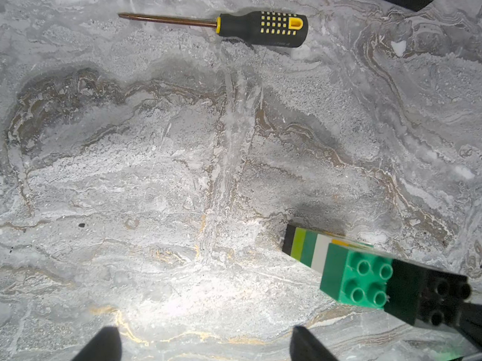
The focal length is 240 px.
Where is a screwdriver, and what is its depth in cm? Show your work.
Position in the image: (261, 28)
Edges: (118, 14), (307, 32)
Size in the image = sqrt((307 - 118)^2 + (32 - 14)^2) = 190 px
Actual size ≈ 18.9 cm
Distance = focal length * actual size / size in the image = 240 * 18.9 / 190 = 23.9 cm
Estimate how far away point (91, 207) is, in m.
0.248
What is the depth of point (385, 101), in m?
0.293
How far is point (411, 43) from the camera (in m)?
0.293
